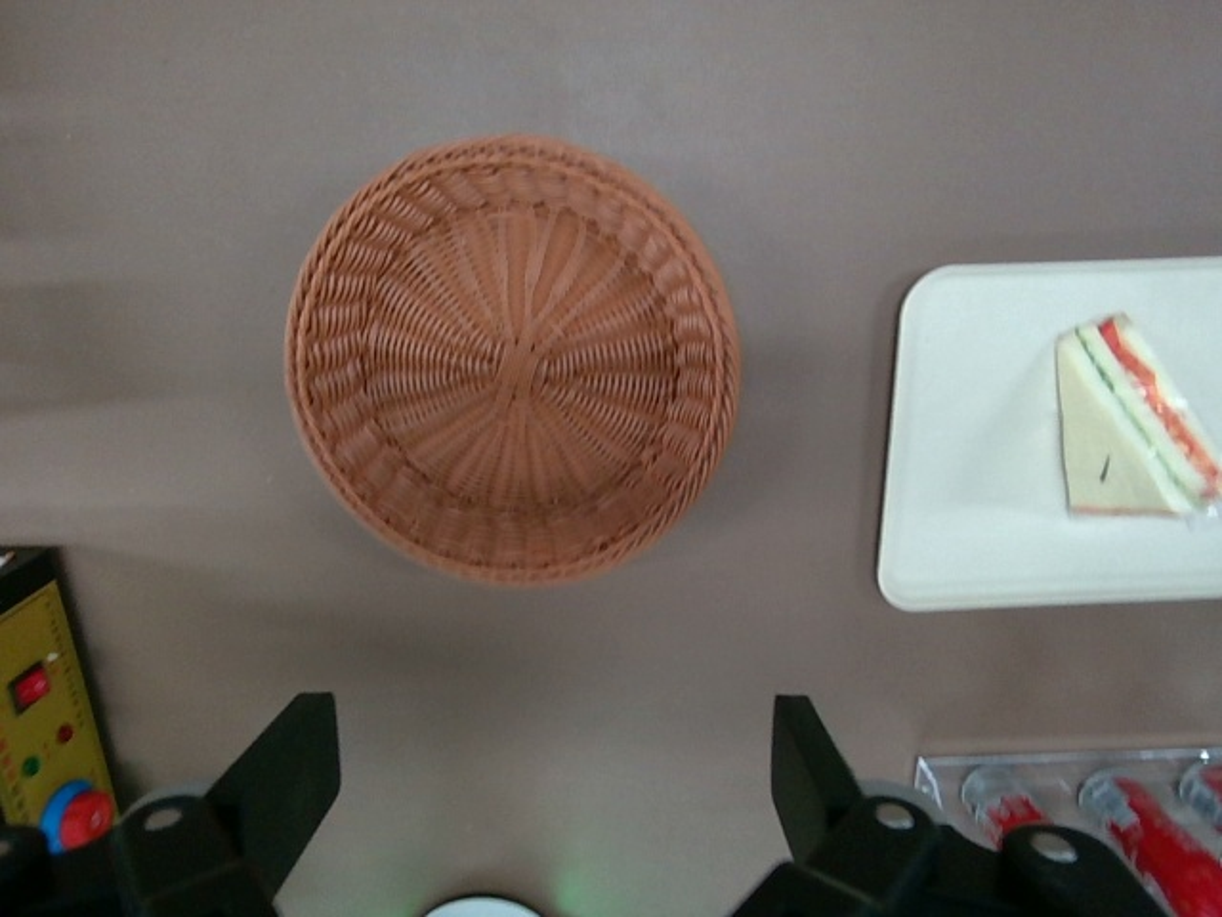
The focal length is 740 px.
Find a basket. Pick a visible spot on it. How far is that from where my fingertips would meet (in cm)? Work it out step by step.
Where the fingertips would meet: pixel (561, 705), depth ≈ 16.3 cm
Basket: pixel (512, 356), depth ≈ 51.0 cm
Forward = object depth - fingertip depth = 51.0 - 16.3 = 34.7 cm
Right of the fingertips ≈ -5.9 cm
Down from the fingertips ≈ -12.9 cm
Distance = sqrt(forward^2 + right^2 + down^2) = sqrt(34.7^2 + (-5.9)^2 + (-12.9)^2) = 37.5 cm
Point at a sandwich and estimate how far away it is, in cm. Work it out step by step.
Position in the image: (1131, 421)
Edges: (1130, 324), (1145, 514)
Span in the image = sqrt((1145 - 1130)^2 + (514 - 324)^2) = 191 px
True span ≈ 13.5 cm
Depth = focal length * true span / span in the image = 740 * 13.5 / 191 = 52.3 cm
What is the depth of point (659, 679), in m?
0.615
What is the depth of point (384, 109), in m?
0.473
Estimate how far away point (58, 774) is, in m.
0.557
